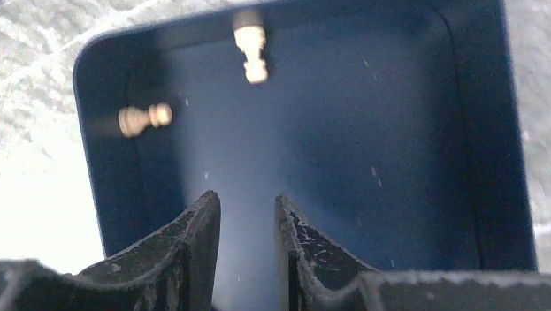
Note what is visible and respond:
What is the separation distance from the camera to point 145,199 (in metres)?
0.22

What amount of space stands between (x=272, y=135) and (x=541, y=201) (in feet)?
0.50

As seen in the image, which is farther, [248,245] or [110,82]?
[248,245]

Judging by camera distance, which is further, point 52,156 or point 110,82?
point 52,156

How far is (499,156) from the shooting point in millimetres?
176

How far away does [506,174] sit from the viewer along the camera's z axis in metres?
0.17

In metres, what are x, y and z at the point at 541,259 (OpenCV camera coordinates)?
(0.149, 0.058, 0.217)

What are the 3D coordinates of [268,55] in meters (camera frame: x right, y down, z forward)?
(-0.004, -0.056, 0.215)

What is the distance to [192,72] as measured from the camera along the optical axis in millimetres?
217

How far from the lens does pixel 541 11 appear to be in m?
0.21

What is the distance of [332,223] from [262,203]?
0.04 m

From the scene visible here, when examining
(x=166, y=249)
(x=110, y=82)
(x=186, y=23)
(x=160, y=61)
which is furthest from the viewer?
(x=160, y=61)

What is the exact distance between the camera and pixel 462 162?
213 mm

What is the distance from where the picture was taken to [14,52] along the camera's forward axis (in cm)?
22.4

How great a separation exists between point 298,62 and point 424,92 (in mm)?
71

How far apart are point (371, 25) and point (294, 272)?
171 mm

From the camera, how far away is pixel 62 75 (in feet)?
0.73

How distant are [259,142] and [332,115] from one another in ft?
0.14

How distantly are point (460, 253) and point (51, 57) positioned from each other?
263 mm

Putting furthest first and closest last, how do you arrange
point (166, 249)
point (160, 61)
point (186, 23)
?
1. point (160, 61)
2. point (186, 23)
3. point (166, 249)

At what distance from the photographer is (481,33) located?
173 millimetres

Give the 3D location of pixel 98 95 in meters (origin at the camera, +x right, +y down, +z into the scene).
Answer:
(-0.087, -0.029, 0.184)

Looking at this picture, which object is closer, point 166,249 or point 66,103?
point 166,249
